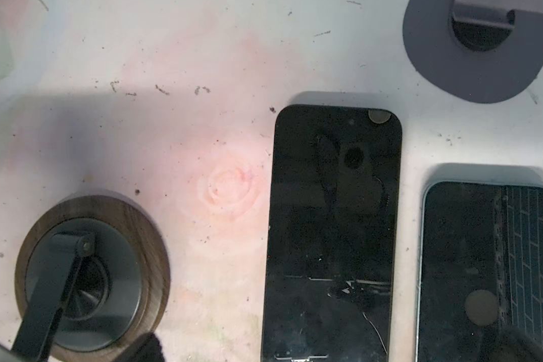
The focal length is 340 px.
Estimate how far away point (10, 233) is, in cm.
21.5
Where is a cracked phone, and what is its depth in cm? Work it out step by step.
Location: (337, 145)
Endpoints: (267, 244), (394, 252)
Size in pixels = √((394 - 267)² + (252 - 244)²) = 127 px
Actual size ≈ 7.2 cm
Distance from the camera = focal length · actual size / size in pixels = 340 · 7.2 / 127 = 19.3 cm
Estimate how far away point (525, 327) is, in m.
0.185
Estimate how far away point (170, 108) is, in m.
0.210
